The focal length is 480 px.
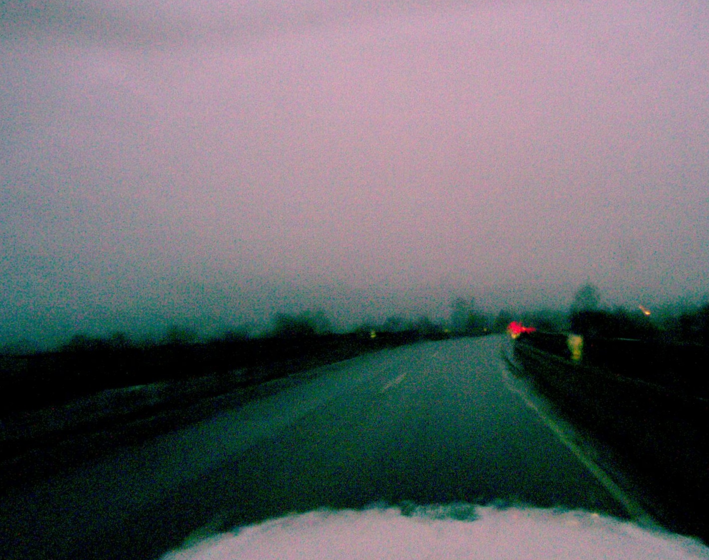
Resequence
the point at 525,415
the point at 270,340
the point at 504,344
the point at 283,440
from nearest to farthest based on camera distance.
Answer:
the point at 283,440 < the point at 525,415 < the point at 270,340 < the point at 504,344

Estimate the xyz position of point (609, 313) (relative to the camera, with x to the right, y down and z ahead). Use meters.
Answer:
(5.43, 0.67, 9.56)

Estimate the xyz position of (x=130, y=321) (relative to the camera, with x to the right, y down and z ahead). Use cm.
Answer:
(-434, 84, 1042)

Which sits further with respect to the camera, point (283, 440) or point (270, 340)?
point (270, 340)

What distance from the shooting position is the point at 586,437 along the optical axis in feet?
30.9

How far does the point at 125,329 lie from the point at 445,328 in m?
47.5

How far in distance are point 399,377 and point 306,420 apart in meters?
6.38

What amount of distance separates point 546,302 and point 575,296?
62cm

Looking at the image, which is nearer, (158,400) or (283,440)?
(283,440)

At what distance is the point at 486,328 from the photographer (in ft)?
246

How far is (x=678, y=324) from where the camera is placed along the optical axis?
34.9 metres

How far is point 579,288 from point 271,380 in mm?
8499

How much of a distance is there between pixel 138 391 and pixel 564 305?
29.2 ft

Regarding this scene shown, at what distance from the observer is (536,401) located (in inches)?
356

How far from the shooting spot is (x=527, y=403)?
888 centimetres

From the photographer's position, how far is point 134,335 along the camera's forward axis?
34.3 feet

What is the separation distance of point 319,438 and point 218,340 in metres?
9.86

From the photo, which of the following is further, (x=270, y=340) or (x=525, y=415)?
(x=270, y=340)

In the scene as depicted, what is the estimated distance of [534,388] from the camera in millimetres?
10762

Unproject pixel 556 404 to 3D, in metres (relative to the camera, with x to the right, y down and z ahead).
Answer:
(3.78, 2.27, 8.41)

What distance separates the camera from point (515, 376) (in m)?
13.8

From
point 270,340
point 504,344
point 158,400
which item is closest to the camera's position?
point 158,400

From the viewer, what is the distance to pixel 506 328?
27.8 meters
